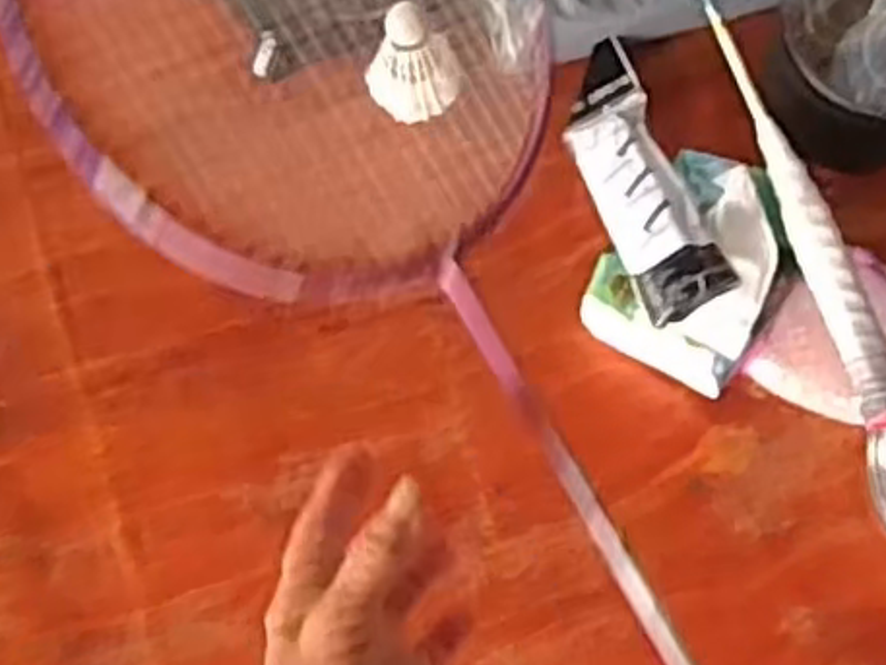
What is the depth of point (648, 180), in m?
0.729
